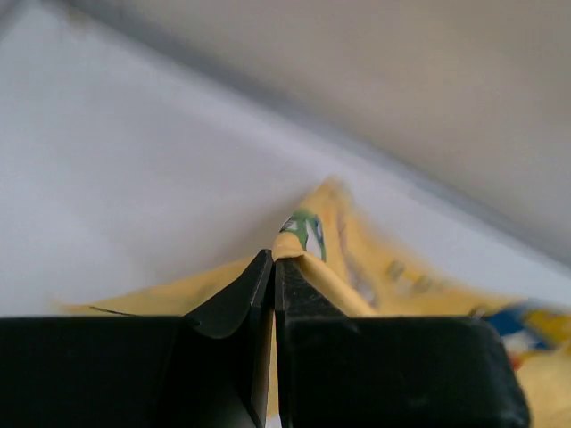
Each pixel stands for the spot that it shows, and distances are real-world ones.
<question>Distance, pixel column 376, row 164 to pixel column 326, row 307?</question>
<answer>50.8 centimetres.</answer>
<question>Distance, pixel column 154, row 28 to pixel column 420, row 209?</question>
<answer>47.1 centimetres.</answer>
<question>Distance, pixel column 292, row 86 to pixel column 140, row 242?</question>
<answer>28.2 centimetres.</answer>
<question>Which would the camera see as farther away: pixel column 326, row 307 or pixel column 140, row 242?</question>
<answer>Pixel column 140, row 242.</answer>
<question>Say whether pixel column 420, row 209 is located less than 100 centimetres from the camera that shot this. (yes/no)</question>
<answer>Yes.</answer>
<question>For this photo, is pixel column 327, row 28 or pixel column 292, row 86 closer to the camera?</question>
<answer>Pixel column 327, row 28.</answer>
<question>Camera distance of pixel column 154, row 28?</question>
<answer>45.0 centimetres.</answer>
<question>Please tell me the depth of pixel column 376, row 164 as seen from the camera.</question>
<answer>56.2 centimetres.</answer>
